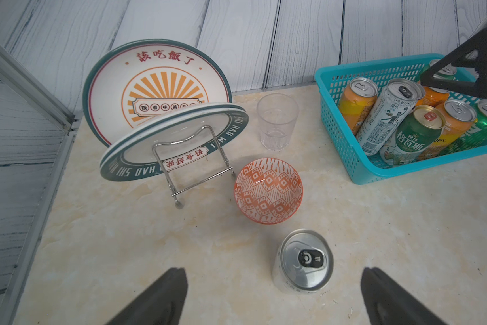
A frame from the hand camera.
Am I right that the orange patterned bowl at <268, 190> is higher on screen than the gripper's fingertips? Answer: Yep.
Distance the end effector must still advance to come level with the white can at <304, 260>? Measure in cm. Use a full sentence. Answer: Measured along the approach axis, the fingertips are short of the white can at <304, 260> by 6.3 centimetres.
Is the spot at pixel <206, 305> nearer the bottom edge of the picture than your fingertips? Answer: Yep.
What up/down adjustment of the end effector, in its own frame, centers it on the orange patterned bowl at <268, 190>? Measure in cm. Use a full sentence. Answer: The gripper's vertical error to the orange patterned bowl at <268, 190>, expressed in its own frame, is 11.7 centimetres down.
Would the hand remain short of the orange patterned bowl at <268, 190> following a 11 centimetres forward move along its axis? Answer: Yep.
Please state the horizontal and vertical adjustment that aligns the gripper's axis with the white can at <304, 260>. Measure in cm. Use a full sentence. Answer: Aligning the claw with the white can at <304, 260> in the gripper frame takes 3.5 centimetres right and 7.2 centimetres down.
